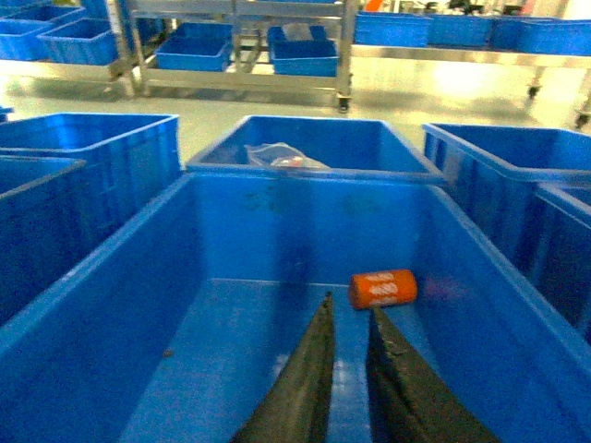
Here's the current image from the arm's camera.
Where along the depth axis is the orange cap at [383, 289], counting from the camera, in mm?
466 mm

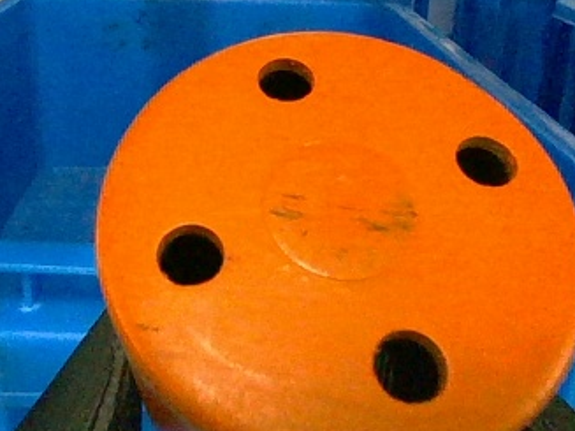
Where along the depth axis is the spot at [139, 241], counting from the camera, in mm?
63 mm

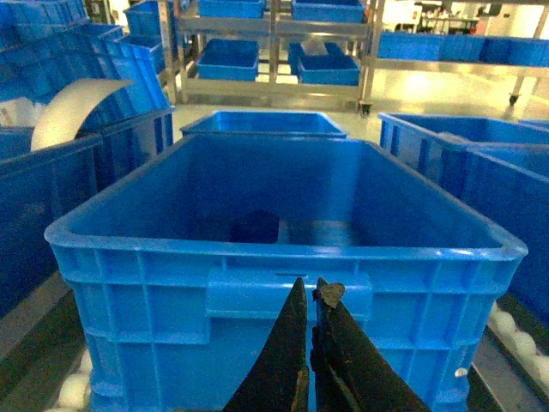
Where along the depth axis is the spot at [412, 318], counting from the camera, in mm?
241 mm

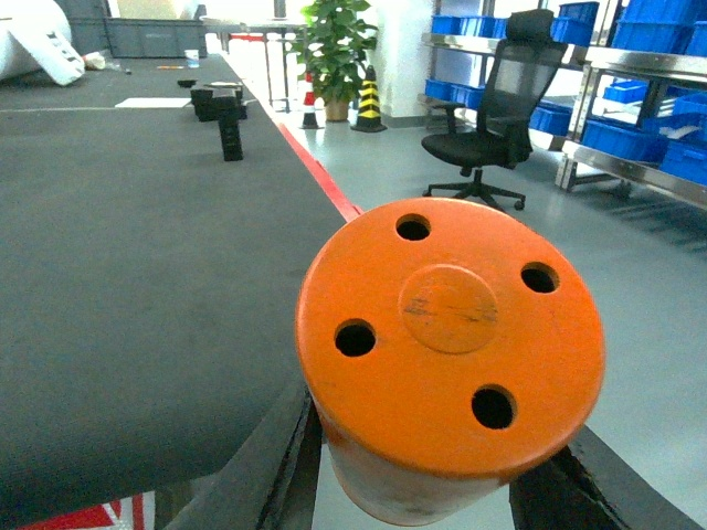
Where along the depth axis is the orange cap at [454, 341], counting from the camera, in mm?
63 mm

